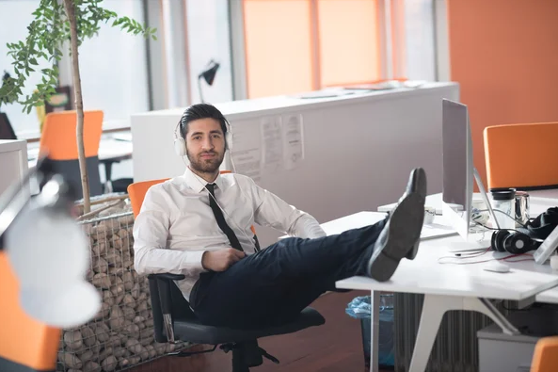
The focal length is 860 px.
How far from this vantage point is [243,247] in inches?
129

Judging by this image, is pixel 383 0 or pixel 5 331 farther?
pixel 383 0

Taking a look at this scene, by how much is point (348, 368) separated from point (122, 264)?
108 centimetres

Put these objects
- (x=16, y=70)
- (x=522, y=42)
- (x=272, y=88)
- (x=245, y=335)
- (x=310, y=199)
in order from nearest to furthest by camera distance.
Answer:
(x=245, y=335) < (x=16, y=70) < (x=310, y=199) < (x=522, y=42) < (x=272, y=88)

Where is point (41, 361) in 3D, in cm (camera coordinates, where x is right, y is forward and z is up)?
(-53, 195, -39)

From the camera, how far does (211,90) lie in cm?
808

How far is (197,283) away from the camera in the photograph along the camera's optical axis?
9.69ft

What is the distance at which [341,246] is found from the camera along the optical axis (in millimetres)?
2586

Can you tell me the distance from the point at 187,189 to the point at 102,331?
2.91ft

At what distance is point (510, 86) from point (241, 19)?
253cm

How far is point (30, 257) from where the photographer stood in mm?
2097

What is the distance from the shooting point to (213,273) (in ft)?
9.65

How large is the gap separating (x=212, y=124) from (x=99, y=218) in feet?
2.73

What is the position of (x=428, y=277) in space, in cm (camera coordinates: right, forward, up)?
(41, 238, -25)

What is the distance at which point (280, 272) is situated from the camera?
2721 millimetres

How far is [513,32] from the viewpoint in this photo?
697 centimetres

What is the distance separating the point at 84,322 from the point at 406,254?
5.79ft

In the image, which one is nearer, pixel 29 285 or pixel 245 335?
pixel 29 285

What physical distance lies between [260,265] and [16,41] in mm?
4672

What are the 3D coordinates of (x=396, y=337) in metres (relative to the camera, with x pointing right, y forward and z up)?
(0.47, 3.42, -0.60)

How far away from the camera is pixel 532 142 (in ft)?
13.3

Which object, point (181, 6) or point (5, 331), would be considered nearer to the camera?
point (5, 331)

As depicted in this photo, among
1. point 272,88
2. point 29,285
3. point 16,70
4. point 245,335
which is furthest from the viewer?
point 272,88
